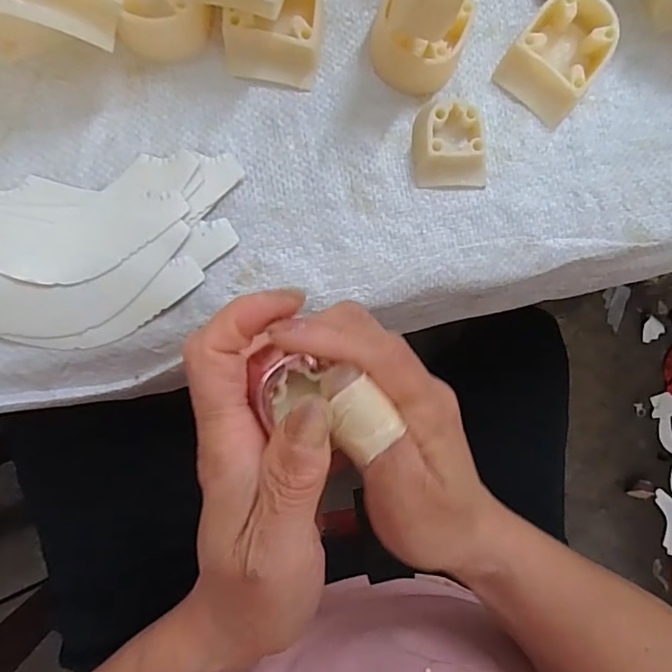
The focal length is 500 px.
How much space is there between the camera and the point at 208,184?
25.5 centimetres

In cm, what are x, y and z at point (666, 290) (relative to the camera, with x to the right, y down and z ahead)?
(69.9, -9.6, 98.8)

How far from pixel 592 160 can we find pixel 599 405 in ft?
2.84

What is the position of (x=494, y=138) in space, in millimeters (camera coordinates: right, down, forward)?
(88, -108, 267)

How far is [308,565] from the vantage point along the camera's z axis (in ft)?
0.53

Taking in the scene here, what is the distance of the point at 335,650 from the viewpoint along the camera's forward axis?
0.831 ft

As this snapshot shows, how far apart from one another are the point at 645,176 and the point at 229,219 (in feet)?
0.76

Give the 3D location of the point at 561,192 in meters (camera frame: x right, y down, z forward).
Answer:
(0.127, -0.080, 0.268)

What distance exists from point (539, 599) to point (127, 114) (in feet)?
0.98

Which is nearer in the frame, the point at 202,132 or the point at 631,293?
the point at 202,132

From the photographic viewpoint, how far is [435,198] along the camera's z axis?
0.866 ft

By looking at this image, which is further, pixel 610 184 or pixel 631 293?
pixel 631 293

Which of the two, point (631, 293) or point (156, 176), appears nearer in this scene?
point (156, 176)

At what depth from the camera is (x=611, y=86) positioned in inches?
10.62

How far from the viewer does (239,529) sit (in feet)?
0.52

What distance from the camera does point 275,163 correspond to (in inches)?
10.28

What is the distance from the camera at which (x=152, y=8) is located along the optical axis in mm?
259

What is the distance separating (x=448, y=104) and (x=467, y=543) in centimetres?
20.7

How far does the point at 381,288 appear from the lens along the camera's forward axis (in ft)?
0.86

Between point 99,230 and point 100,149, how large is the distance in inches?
1.67

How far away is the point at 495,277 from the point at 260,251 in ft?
0.41
